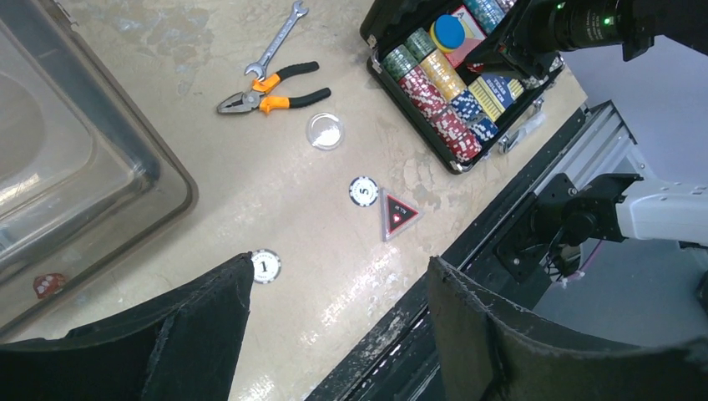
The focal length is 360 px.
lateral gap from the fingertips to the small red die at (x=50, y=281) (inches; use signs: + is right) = -7.7
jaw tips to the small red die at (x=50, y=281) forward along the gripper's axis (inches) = 1.5
